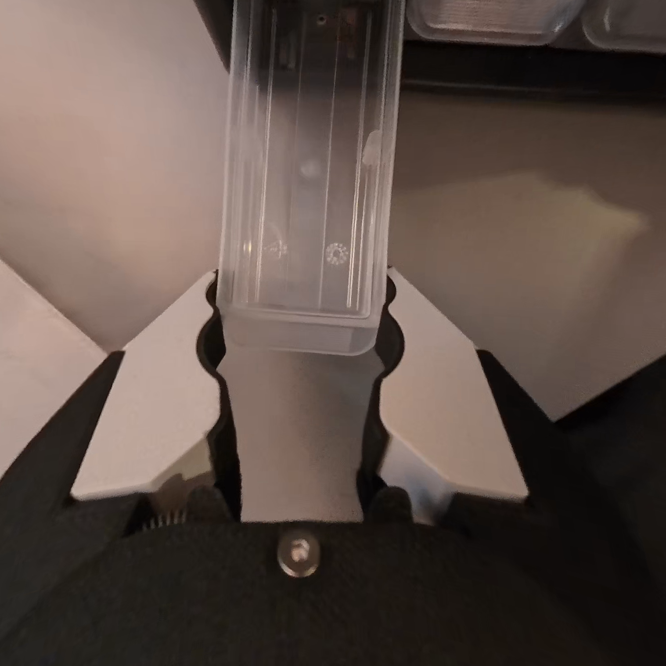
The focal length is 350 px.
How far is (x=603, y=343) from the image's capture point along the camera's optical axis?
0.199 metres

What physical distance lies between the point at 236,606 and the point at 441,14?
16.9 cm

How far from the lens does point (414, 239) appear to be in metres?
0.183

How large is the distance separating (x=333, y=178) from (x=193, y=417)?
0.093m

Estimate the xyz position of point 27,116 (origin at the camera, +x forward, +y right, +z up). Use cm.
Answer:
(15.8, -15.7, 11.2)

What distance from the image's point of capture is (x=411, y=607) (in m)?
0.048

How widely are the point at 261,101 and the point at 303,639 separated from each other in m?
0.140

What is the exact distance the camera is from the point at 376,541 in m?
0.054

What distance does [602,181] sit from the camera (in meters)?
0.183

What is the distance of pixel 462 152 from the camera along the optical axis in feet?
0.577

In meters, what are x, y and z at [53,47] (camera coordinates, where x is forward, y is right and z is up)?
(0.152, -0.141, 0.144)

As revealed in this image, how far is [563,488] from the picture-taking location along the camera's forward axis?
0.220ft

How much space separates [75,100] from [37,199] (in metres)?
0.054

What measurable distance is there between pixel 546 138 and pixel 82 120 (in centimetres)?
23.3

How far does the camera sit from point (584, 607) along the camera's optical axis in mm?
54

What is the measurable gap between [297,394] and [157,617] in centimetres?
15.0

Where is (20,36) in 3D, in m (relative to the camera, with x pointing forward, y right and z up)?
(0.150, -0.157, 0.149)

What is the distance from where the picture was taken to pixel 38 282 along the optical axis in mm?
174
